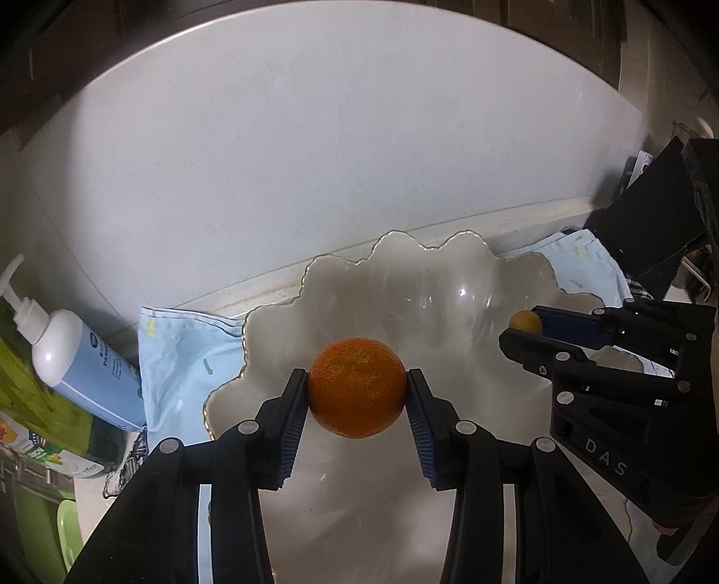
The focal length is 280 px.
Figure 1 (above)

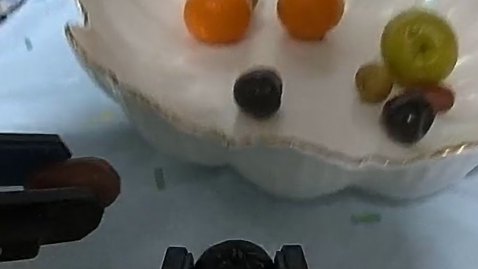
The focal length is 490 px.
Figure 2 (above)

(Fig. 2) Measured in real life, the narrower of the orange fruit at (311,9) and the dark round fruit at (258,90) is the dark round fruit.
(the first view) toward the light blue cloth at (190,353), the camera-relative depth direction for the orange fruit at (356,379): farther
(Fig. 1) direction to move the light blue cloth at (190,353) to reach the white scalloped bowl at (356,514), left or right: right
